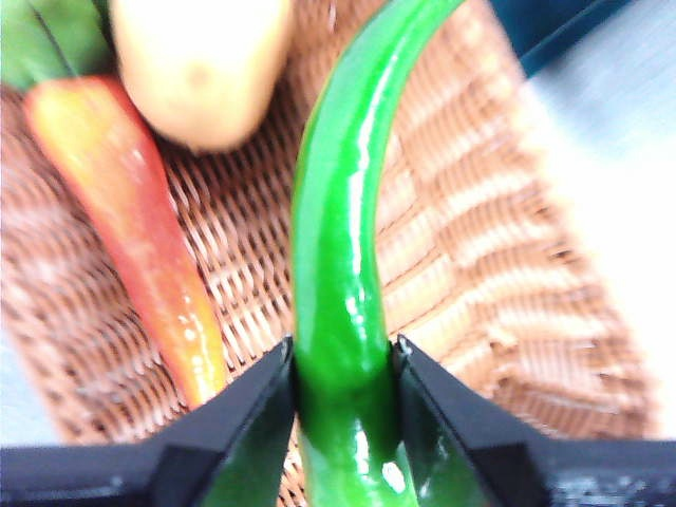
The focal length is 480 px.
the point at (79, 85) camera range: 17.8 cm.
the point at (637, 226) z distance from camera: 24.3 cm.
distance camera to the point at (92, 411): 16.8 cm.
farther of the point at (227, 217) and the point at (82, 375): The point at (227, 217).
